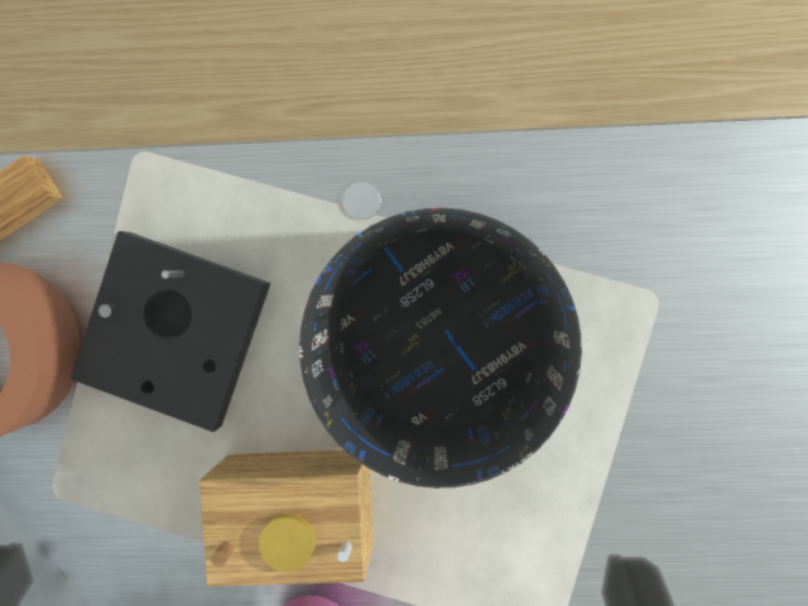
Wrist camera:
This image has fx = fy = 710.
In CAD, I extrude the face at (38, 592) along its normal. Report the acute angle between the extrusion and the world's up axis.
90°

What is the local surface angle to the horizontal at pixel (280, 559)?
0°

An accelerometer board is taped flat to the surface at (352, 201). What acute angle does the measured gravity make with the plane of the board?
90°

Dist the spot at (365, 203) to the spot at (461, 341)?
4 inches

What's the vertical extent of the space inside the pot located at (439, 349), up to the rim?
4 inches

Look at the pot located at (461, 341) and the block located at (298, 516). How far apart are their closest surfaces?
1 inch

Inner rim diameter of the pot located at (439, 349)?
5 inches

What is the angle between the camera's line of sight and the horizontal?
85°

